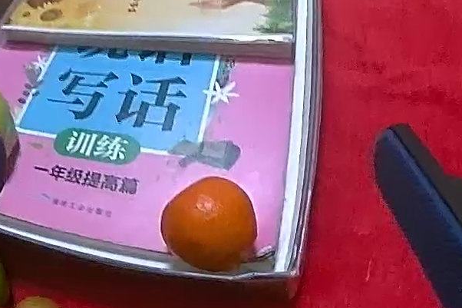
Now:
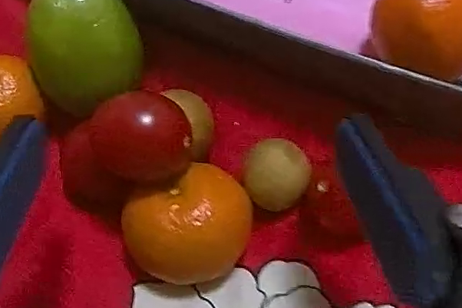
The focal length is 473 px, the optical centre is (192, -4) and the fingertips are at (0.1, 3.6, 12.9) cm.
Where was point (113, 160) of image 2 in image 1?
out of view
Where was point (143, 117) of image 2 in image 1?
out of view
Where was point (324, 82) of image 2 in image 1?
[142, 277]
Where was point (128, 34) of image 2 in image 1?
out of view
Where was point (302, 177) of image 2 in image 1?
out of view
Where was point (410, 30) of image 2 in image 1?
[185, 240]
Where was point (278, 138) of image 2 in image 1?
out of view
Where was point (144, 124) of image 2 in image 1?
out of view
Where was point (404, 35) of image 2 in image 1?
[181, 245]
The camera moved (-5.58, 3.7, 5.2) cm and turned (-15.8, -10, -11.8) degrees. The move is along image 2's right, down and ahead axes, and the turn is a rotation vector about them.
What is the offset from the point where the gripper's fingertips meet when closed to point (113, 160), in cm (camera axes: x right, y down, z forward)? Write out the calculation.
In image 1: out of view, so can't triangulate
Depth ≈ 13.1 cm
Right of the camera ≈ -2.3 cm
Down from the camera ≈ 4.8 cm
Offset = (right, down, depth) − fingertips = (-2.3, 4.8, 13.1) − (0.1, 3.6, 12.9) = (-2.4, 1.2, 0.2) cm
Between the fingers? maybe
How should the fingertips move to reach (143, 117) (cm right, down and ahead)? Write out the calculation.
In image 1: out of view, so can't triangulate
Depth ≈ 13.2 cm
Right of the camera = (x − centre x) × depth / focal length = (143 − 192) × 13.2 / 473 = -1.4 cm
Down from the camera = (y − centre y) × depth / focal length = (117 − (-4)) × 13.2 / 473 = 3.4 cm
Offset = (right, down, depth) − fingertips = (-1.4, 3.4, 13.2) − (0.1, 3.6, 12.9) = (-1.5, -0.2, 0.3) cm
Between the fingers? yes
